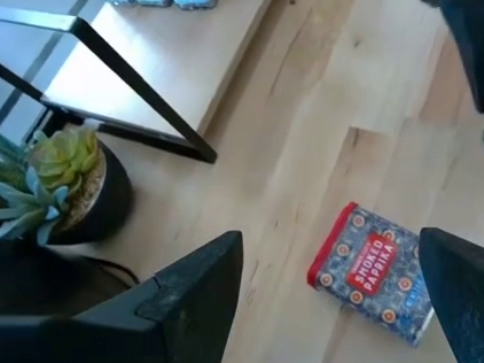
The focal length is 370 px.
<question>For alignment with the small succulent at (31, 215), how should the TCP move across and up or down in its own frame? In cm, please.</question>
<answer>20.0 cm left / 5.9 cm down</answer>
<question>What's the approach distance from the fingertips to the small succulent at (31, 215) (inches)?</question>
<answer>5.7 in</answer>
